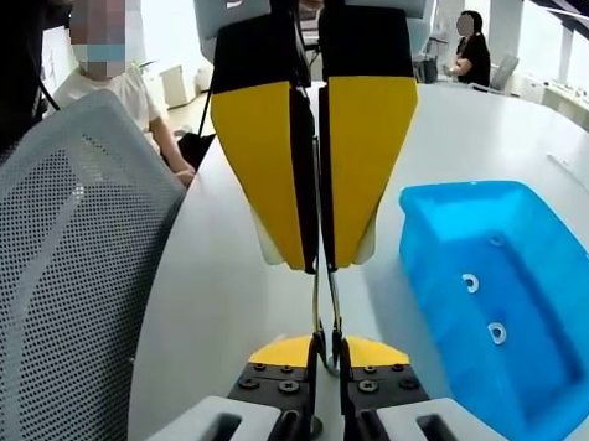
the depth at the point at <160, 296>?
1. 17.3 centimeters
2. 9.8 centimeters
1
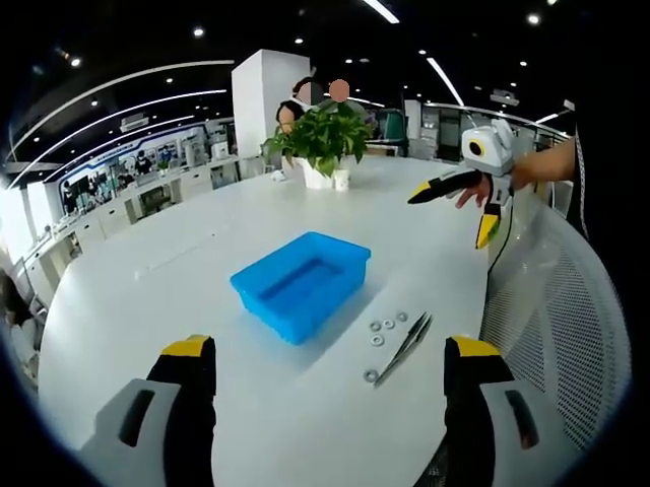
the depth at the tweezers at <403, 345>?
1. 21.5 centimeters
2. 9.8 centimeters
1
